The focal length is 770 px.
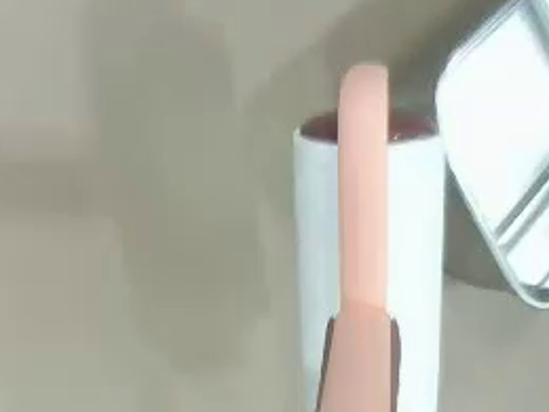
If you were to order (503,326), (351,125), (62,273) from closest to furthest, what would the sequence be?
(351,125) → (62,273) → (503,326)

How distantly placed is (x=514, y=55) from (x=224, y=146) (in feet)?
0.60

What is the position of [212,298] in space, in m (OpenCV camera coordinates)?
(-0.025, 0.036, 0.299)

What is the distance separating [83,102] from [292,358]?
0.446 feet

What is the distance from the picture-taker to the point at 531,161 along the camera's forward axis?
400mm

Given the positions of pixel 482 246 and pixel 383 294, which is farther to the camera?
pixel 482 246

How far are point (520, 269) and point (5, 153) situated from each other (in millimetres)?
242

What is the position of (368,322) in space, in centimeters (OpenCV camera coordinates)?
(2.1, 2.7, 17.4)

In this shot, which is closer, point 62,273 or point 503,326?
point 62,273

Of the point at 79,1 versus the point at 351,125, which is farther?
the point at 79,1

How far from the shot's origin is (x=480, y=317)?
0.38 m

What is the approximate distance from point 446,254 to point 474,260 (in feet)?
0.07

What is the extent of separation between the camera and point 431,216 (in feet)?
0.69

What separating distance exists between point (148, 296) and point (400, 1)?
180 millimetres

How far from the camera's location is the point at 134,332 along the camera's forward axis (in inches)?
11.07

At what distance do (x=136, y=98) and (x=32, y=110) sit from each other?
0.04 m

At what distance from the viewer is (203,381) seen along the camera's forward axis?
0.30 metres

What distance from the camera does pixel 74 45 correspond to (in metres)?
0.27

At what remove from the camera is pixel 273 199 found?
314mm

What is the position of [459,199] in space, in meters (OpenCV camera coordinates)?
(0.074, -0.003, 0.303)

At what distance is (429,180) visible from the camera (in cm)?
20.8

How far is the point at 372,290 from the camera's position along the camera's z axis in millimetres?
183

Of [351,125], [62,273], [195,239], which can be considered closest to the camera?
[351,125]
